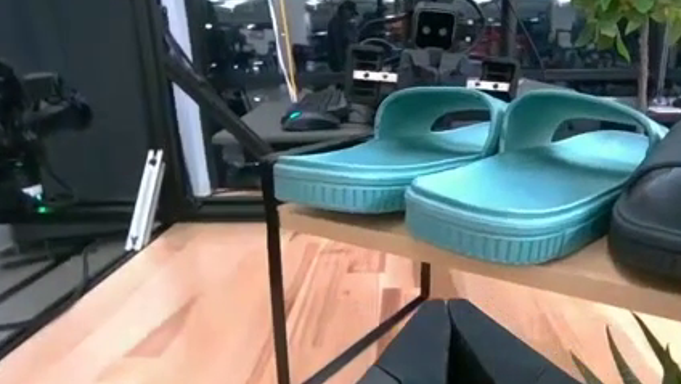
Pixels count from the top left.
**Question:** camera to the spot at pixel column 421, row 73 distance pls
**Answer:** ~56.2 cm.

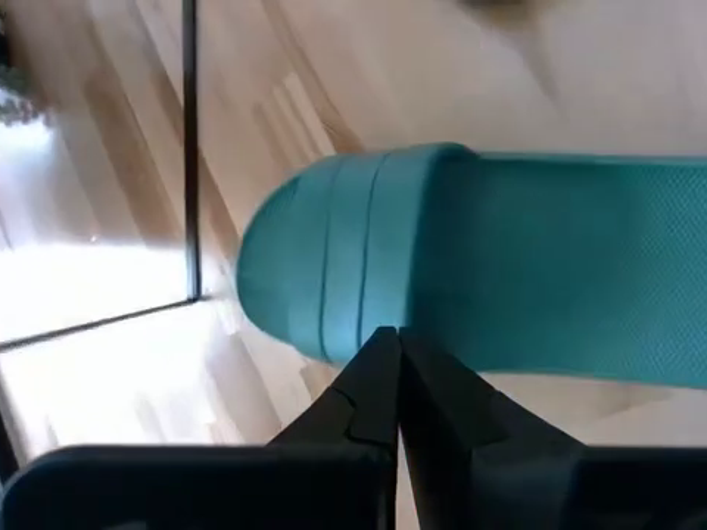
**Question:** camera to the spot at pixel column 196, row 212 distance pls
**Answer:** ~32.3 cm.

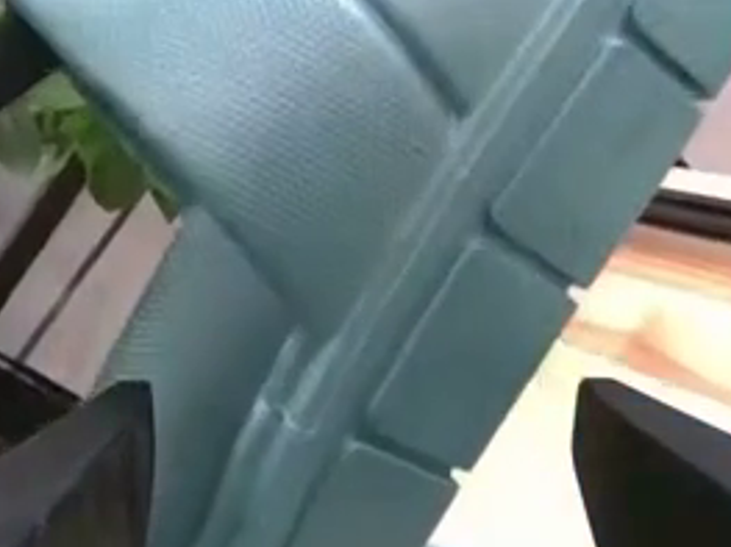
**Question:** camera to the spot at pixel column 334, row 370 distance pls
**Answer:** ~11.0 cm.

